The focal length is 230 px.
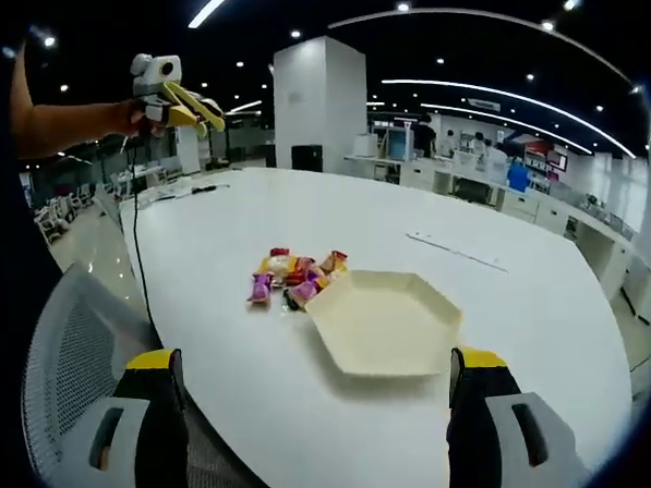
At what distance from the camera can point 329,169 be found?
290.0cm

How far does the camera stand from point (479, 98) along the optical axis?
12.865 ft

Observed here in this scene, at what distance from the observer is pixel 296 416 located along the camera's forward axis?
18.4cm

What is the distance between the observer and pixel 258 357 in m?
0.252

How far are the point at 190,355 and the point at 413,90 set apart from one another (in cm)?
659.6

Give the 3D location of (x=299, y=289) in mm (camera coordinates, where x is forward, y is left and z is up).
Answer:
(346, 40, -69)

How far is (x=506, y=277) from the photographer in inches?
15.79

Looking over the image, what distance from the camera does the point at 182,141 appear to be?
4.448 metres

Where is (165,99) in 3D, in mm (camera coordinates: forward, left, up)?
(231, 238, 222)

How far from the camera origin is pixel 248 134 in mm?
5340

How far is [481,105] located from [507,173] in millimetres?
4225

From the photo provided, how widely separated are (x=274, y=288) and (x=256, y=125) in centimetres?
591.8

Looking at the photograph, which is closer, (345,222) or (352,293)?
(352,293)

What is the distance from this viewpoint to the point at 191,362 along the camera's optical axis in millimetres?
229

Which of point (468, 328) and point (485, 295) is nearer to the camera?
point (468, 328)

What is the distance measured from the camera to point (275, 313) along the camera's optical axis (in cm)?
32.8

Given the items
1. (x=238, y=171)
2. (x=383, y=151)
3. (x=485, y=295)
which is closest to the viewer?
(x=485, y=295)

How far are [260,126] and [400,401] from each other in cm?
602.6

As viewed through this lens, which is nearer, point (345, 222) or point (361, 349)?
point (361, 349)

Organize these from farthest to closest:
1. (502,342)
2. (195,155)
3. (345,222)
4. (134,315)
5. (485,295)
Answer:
(195,155), (345,222), (485,295), (134,315), (502,342)

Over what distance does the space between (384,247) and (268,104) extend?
217.07 inches

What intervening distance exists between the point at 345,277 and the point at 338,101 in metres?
2.973

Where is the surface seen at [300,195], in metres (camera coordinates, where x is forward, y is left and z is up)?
(0.948, 0.105, 0.204)
